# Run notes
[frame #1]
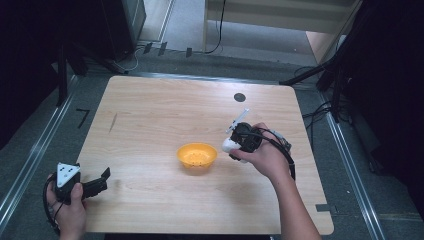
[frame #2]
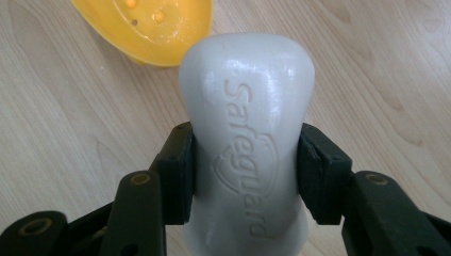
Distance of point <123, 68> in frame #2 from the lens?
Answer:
18.3 centimetres
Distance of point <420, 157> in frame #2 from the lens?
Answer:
18.8 centimetres
